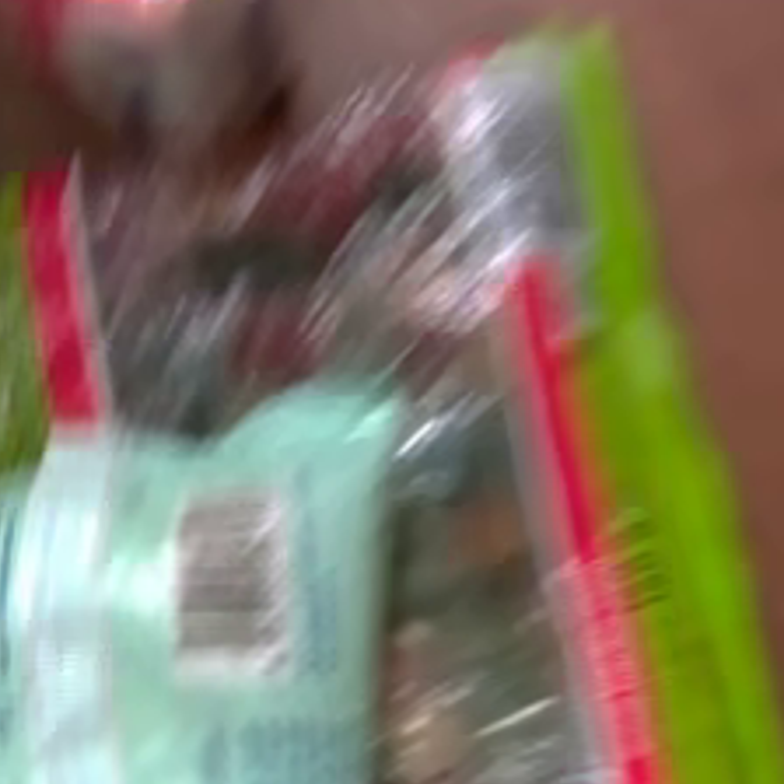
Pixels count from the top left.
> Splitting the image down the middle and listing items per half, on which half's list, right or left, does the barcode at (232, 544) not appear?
right
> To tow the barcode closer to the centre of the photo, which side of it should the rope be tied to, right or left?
right
